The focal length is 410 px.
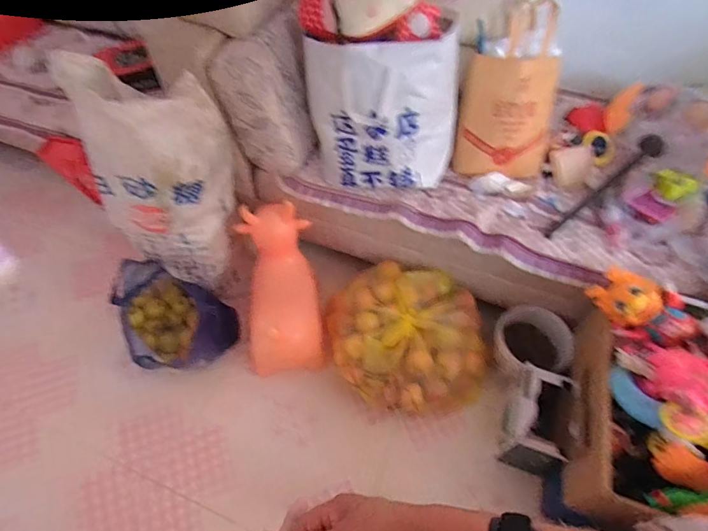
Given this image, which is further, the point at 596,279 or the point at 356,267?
the point at 356,267

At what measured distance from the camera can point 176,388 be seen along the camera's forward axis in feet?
4.127

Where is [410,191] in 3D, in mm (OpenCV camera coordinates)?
(167, -216, 1199)

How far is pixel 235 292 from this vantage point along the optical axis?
1.430 meters

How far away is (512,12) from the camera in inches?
43.87

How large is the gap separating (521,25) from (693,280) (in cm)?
81.2

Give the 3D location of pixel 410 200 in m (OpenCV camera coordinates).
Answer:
(0.166, -0.192, 1.200)

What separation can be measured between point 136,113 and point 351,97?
491mm

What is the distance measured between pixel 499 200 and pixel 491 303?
356 mm

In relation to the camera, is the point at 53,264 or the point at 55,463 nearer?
the point at 55,463

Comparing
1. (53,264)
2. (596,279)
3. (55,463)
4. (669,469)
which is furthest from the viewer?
(53,264)

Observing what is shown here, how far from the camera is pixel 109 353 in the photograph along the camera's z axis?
1.291m

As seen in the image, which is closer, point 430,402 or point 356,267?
point 430,402

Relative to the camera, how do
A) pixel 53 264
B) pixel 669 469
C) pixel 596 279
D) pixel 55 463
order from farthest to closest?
pixel 53 264
pixel 55 463
pixel 596 279
pixel 669 469

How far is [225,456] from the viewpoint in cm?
118.3

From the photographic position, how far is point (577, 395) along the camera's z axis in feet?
3.383

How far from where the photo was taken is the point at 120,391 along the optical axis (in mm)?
1248

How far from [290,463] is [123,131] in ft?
3.241

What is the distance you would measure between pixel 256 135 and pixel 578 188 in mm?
961

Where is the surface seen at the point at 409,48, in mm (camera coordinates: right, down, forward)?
(129, -510, 958)

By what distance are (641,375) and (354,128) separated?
0.902 m

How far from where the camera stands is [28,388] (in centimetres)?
124.1

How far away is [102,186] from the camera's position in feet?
3.517
